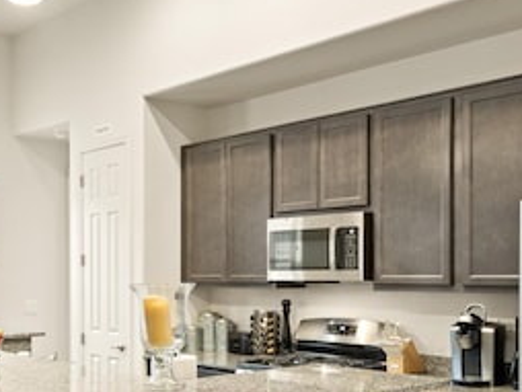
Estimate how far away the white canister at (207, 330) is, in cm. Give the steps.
Endpoints: (207, 310), (207, 353)
Physical span ≈ 29.8 cm
Span in pixels = 353 − 310 = 43 px
Focal length ≈ 780 px
Distance = focal length × physical span / span in pixels = 780 × 29.8 / 43 = 540.6 cm
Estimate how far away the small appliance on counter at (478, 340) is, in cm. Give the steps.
Endpoints: (478, 304), (478, 386)
Physical span ≈ 39.9 cm
Span in pixels = 386 − 304 = 82 px
Distance = focal length × physical span / span in pixels = 780 × 39.9 / 82 = 379.5 cm
